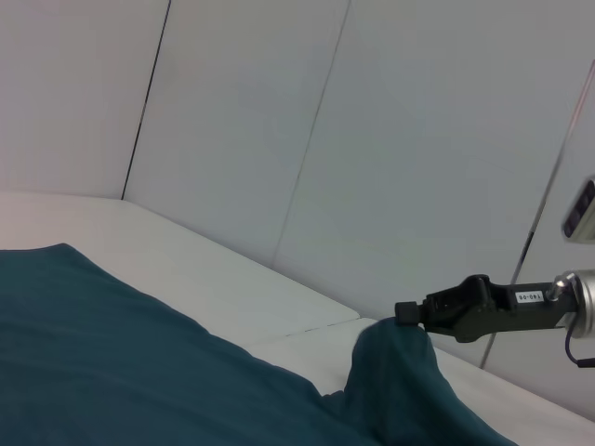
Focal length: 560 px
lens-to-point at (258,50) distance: 101.6 centimeters
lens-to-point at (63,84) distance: 98.7 centimeters
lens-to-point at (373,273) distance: 89.9 centimeters
